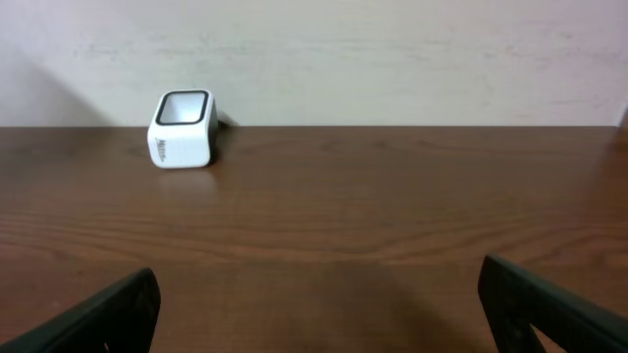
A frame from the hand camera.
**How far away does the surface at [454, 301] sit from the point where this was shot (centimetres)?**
around 27.4 cm

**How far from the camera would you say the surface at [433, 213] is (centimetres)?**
around 37.8 cm

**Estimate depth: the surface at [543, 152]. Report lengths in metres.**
around 0.505 m

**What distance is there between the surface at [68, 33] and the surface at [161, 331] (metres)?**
around 0.554 m

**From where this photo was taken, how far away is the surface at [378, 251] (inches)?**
around 12.8 in

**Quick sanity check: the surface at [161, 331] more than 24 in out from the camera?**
no

